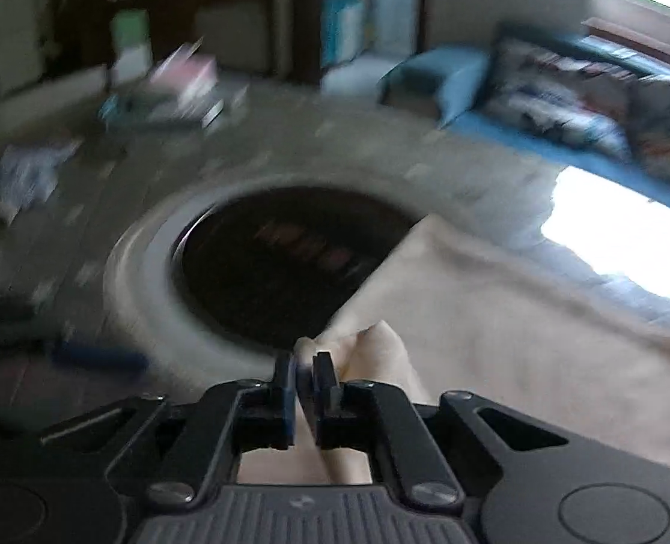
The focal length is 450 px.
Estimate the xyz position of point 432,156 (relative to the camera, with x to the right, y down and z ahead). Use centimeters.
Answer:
(12.0, -13.8, 52.2)

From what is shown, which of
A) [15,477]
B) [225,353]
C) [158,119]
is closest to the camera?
[15,477]

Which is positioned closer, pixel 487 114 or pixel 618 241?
pixel 618 241

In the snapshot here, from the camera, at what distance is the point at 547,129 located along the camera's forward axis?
4.762ft

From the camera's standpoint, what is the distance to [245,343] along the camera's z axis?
11.34 inches

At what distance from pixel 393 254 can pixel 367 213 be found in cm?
7.4

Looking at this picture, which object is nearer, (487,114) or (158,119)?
(158,119)

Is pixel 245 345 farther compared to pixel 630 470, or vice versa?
pixel 245 345

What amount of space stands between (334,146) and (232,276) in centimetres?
25.9

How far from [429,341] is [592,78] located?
1.75 m

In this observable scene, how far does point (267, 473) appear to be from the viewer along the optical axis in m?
0.21

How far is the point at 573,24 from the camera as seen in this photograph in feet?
5.14

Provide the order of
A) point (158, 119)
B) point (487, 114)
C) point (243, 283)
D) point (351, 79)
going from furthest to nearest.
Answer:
point (351, 79)
point (487, 114)
point (158, 119)
point (243, 283)

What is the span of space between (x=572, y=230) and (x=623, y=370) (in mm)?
185

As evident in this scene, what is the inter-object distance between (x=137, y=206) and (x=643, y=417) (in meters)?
0.47

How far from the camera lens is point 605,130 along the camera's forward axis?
1.42 m

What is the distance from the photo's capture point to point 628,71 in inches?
56.93

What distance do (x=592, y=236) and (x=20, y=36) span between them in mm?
4483

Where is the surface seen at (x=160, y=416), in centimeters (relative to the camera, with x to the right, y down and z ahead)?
(-3.4, 2.9, 8.1)

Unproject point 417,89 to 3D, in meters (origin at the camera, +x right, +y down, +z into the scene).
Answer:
(0.269, -0.575, 1.323)

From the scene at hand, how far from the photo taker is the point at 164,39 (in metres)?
2.52

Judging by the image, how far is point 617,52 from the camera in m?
1.50

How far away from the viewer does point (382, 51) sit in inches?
149.87
